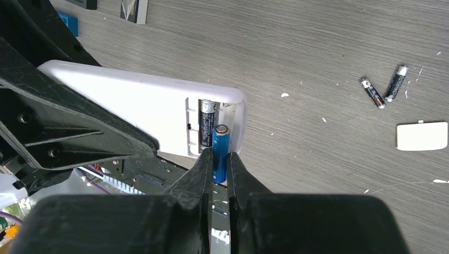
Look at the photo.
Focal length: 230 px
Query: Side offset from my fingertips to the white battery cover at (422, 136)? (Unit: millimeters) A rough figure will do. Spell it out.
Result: two hundred forty-six millimetres right
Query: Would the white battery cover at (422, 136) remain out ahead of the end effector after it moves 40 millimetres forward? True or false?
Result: true
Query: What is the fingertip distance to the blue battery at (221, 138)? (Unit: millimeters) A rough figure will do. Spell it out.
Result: twenty-two millimetres
